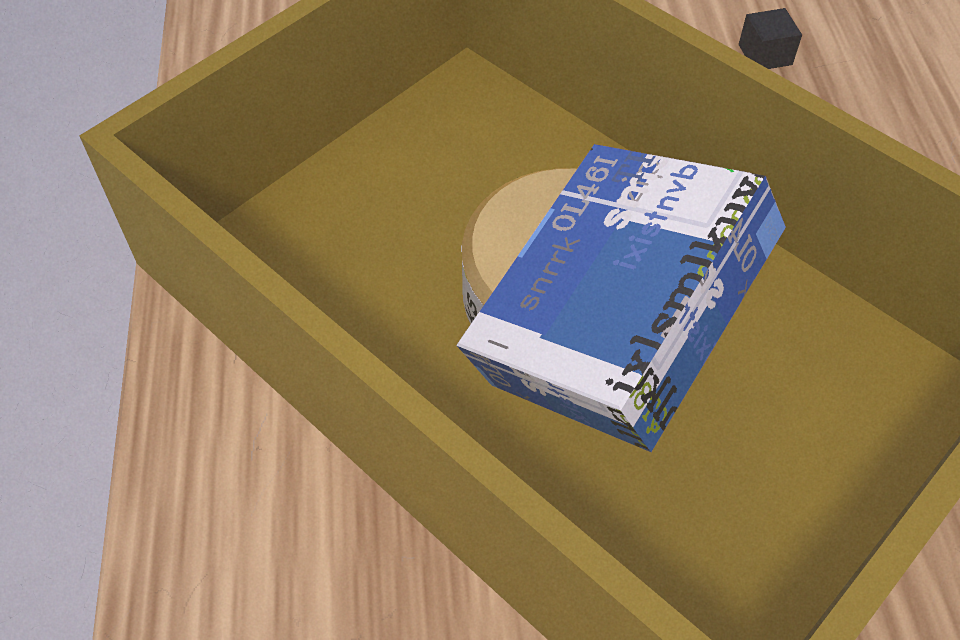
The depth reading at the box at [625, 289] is thirty-two centimetres.
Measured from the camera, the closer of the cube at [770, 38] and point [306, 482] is point [306, 482].
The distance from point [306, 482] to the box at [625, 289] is fourteen centimetres.
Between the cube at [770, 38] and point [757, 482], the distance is twenty-three centimetres.
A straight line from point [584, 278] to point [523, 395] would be five centimetres long.
